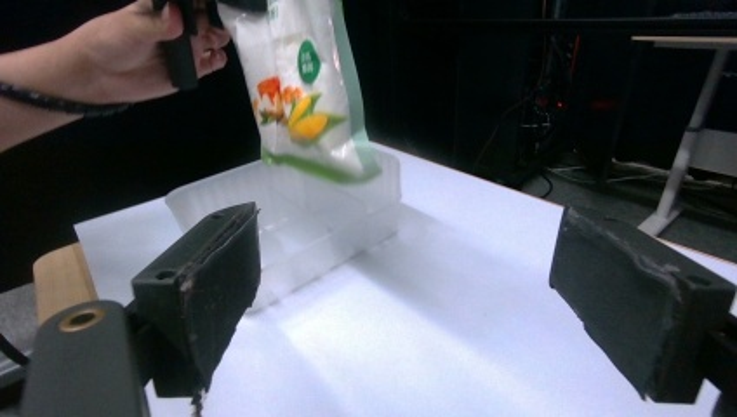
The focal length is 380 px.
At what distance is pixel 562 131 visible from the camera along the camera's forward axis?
1984 mm

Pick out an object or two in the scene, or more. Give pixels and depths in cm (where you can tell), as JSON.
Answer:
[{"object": "clear container", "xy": [298, 219]}, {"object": "bag", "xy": [305, 96], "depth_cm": 23.7}]

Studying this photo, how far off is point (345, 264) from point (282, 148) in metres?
0.180

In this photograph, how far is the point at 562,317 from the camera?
333 mm

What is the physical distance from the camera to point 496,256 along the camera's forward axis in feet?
1.358

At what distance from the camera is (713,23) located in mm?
809

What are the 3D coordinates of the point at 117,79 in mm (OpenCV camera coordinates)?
(-225, -116, 337)

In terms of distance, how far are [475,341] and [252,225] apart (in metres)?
0.279

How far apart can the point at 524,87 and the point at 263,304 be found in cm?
152.4

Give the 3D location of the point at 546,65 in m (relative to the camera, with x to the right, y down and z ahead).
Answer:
(0.829, -0.663, 1.743)

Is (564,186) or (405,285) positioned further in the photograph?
(564,186)

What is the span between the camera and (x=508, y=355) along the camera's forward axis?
304 millimetres

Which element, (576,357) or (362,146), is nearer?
(362,146)

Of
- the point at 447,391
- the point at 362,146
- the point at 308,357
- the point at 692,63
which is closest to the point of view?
the point at 362,146

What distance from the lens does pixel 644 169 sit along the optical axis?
1876 mm

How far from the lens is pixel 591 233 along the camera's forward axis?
81 mm

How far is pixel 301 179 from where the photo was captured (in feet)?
1.633

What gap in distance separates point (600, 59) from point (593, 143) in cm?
39.8
